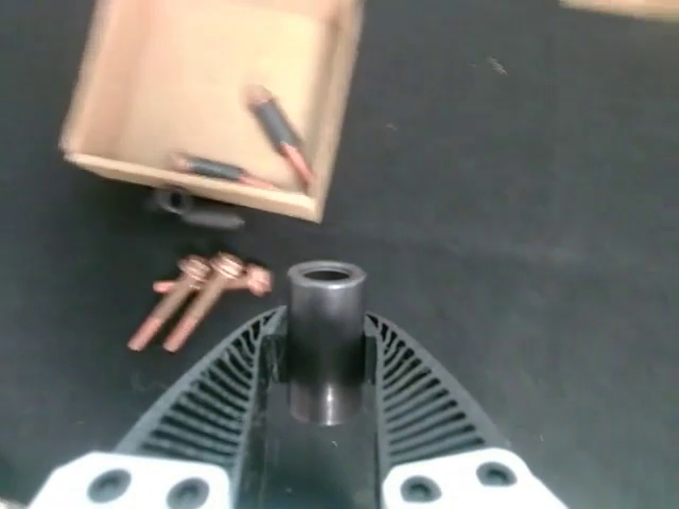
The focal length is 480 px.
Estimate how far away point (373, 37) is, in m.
0.353
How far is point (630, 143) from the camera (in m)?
0.331
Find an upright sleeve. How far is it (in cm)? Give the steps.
Pixel: (326, 292)
Edge pixels: (325, 424), (327, 261)
Size in pixels = √((327 − 325)² + (424 − 261)²) = 163 px
Real size ≈ 4.2 cm
Depth = focal length × real size / size in pixels = 480 × 4.2 / 163 = 12.4 cm
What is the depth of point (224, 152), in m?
0.340
